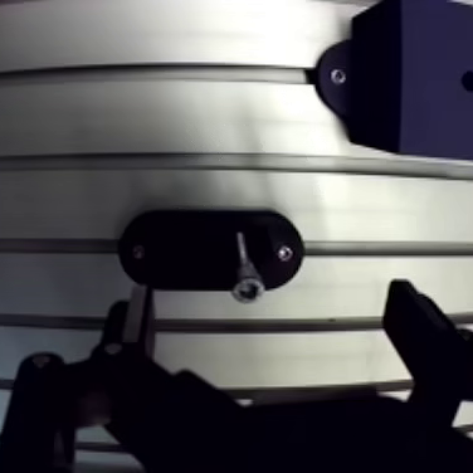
Q: What is the maximum extent of the black oval holder plate located at (x=176, y=247) in millimeters?
A: I'd put the black oval holder plate located at (x=176, y=247) at 104 mm.
Q: For the black oval holder plate located at (x=176, y=247), is its width over 29 mm?
A: yes
Q: Need depth of the screw located at (x=339, y=76) from the camera. Answer in millimeters.
A: I'd estimate 244 mm.
Q: Given the dark block located at (x=438, y=68) and the black oval holder plate located at (x=176, y=247), return the one closer to the camera.
A: The nearer one is the dark block.
